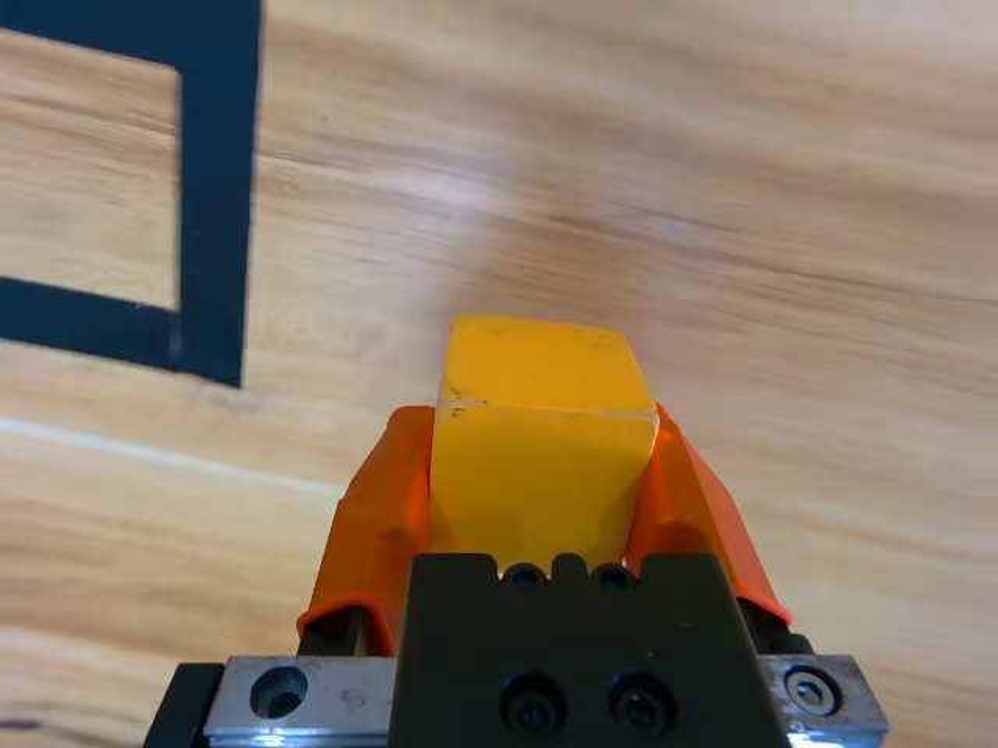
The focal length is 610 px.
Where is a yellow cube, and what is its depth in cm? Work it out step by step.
Location: (546, 429)
Edge pixels: (434, 433), (647, 460)
Size in pixels = sqrt((647 - 434)**2 + (460 - 433)**2) = 215 px
Actual size ~ 4.3 cm
Depth = focal length * actual size / size in pixels = 610 * 4.3 / 215 = 12.2 cm
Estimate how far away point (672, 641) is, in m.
0.072
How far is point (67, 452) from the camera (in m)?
0.192
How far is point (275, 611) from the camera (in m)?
0.216
